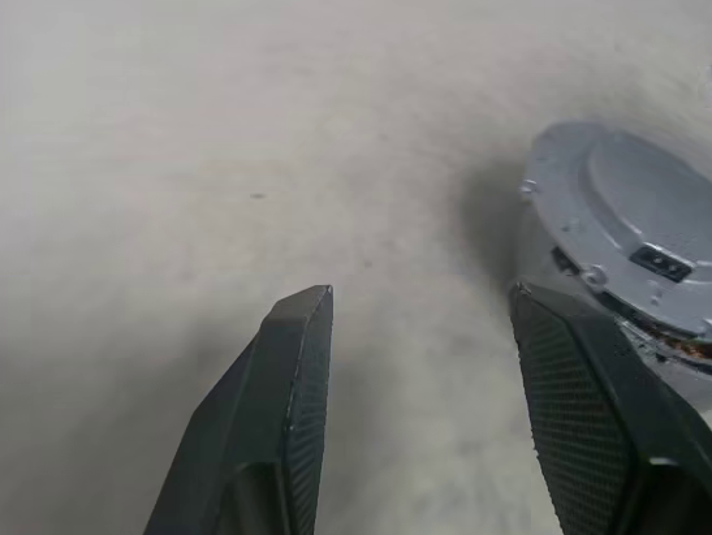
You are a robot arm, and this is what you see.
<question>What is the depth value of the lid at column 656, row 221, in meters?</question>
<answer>0.145</answer>
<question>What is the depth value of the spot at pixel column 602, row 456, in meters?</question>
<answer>0.065</answer>
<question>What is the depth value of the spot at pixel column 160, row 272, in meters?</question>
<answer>0.152</answer>
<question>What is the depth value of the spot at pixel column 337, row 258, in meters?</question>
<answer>0.170</answer>
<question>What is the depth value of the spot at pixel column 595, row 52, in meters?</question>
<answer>0.327</answer>
